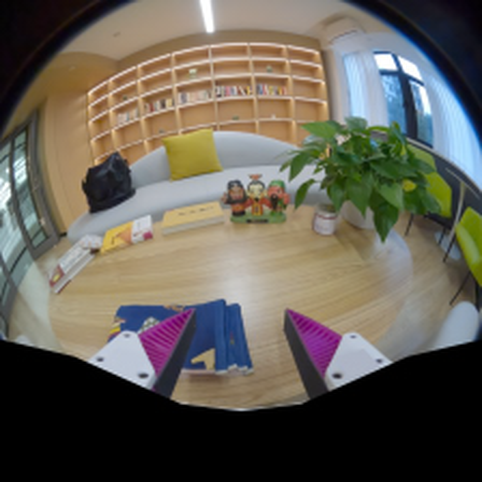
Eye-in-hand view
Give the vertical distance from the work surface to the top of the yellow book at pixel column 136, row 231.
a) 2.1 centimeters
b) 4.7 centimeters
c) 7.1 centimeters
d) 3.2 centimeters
a
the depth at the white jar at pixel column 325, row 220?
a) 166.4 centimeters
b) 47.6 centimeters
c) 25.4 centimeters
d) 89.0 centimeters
b
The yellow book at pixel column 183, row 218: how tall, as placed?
2.7 centimeters.
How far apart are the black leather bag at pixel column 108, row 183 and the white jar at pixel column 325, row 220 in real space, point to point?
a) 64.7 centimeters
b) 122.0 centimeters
b
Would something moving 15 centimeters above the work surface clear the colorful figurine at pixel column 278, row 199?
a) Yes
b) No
a
